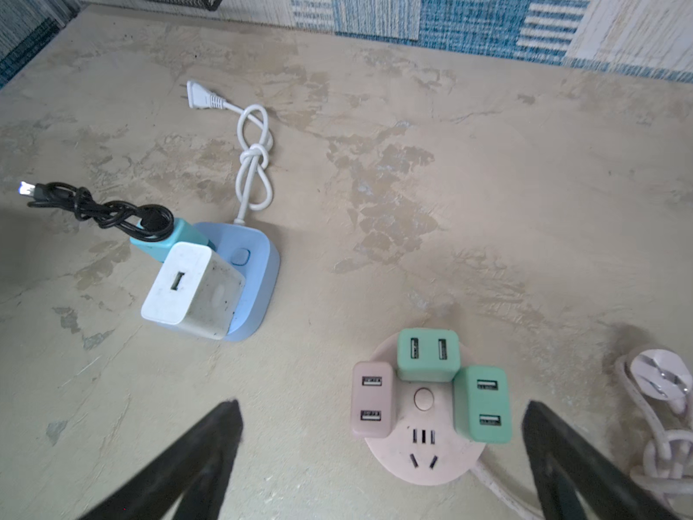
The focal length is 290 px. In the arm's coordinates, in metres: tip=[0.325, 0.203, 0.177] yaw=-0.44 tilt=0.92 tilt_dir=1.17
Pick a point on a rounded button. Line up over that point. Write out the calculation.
Rounded button: at (425, 399)
Where the gripper would land: (389, 419)
Gap right in the picture: about 0.026 m
Gap up in the picture: about 0.012 m
Picture right, in the arm's axes = (cos(yaw), sin(yaw)) = (cos(-0.44), sin(-0.44)) = (0.905, -0.426)
Picture up, in the arm's axes = (-sin(yaw), cos(yaw)) = (0.426, 0.905)
Move = gap right * picture right + gap up * picture up = 0.026 * (0.905, -0.426) + 0.012 * (0.426, 0.905) = (0.029, 0.000) m
Target = tip + move = (0.325, 0.203) + (0.029, 0.000) = (0.354, 0.203) m
Length of the move = sqrt(0.029^2 + 0.000^2) = 0.029 m
Already lined up (within 0.02 m)? 0.029 >= 0.02, so no
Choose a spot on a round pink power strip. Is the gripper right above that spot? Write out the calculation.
Round pink power strip: at (425, 453)
Where the gripper would land: (389, 419)
Gap right in the picture: about 0.024 m
Gap up in the picture: about -0.021 m
Picture right, in the arm's axes = (cos(yaw), sin(yaw)) = (cos(-0.44), sin(-0.44)) = (0.905, -0.426)
Picture up, in the arm's axes = (-sin(yaw), cos(yaw)) = (0.426, 0.905)
Move = gap right * picture right + gap up * picture up = 0.024 * (0.905, -0.426) + (-0.021) * (0.426, 0.905) = (0.013, -0.029) m
Target = tip + move = (0.325, 0.203) + (0.013, -0.029) = (0.338, 0.174) m
Length of the move = sqrt(0.013^2 + (-0.029)^2) = 0.032 m
Lined up (within 0.02 m)? 0.032 >= 0.02, so no
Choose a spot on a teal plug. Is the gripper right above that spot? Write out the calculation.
Teal plug: at (480, 383)
Where the gripper would land: (389, 419)
Gap right in the picture: about 0.056 m
Gap up in the picture: about 0.020 m
Picture right, in the arm's axes = (cos(yaw), sin(yaw)) = (cos(-0.44), sin(-0.44)) = (0.905, -0.426)
Picture up, in the arm's axes = (-sin(yaw), cos(yaw)) = (0.426, 0.905)
Move = gap right * picture right + gap up * picture up = 0.056 * (0.905, -0.426) + 0.020 * (0.426, 0.905) = (0.059, -0.006) m
Target = tip + move = (0.325, 0.203) + (0.059, -0.006) = (0.384, 0.197) m
Length of the move = sqrt(0.059^2 + (-0.006)^2) = 0.059 m
Lined up (within 0.02 m)? 0.059 >= 0.02, so no
